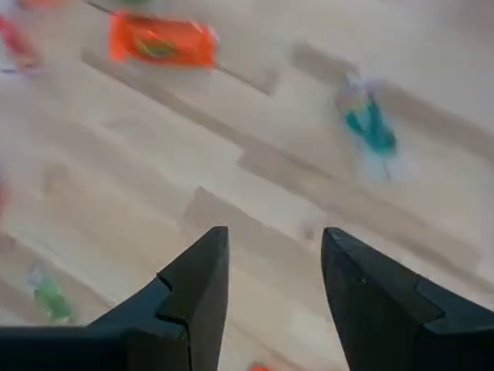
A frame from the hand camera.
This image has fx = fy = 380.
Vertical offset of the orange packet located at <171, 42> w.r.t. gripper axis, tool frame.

54 mm up

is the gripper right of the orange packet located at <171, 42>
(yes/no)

Yes

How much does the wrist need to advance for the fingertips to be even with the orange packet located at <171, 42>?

194 mm

